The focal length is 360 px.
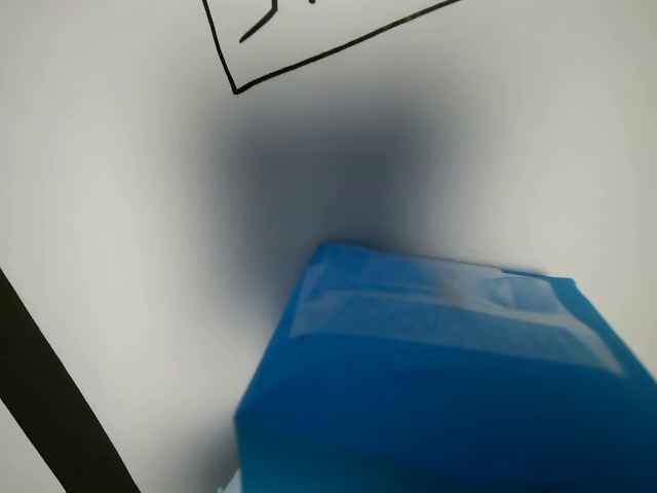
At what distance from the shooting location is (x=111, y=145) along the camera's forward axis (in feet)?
0.250

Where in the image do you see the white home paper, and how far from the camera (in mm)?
[114, 225], 89 mm

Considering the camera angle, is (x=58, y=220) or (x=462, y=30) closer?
(x=462, y=30)

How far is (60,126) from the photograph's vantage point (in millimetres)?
74

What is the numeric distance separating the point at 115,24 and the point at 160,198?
34mm

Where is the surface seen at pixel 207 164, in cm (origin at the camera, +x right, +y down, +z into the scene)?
(-2.1, -2.3, 8.0)

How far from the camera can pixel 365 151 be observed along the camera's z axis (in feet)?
0.257

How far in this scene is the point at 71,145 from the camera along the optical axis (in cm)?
7.6

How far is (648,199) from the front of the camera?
0.085m

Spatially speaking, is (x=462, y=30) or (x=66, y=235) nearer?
(x=462, y=30)

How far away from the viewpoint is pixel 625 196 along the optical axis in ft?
0.278

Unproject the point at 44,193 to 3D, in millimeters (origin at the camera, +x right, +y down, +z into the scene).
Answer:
(-59, -18, 83)

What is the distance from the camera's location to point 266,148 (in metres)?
0.078

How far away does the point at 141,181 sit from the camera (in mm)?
82

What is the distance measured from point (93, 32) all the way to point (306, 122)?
41 mm
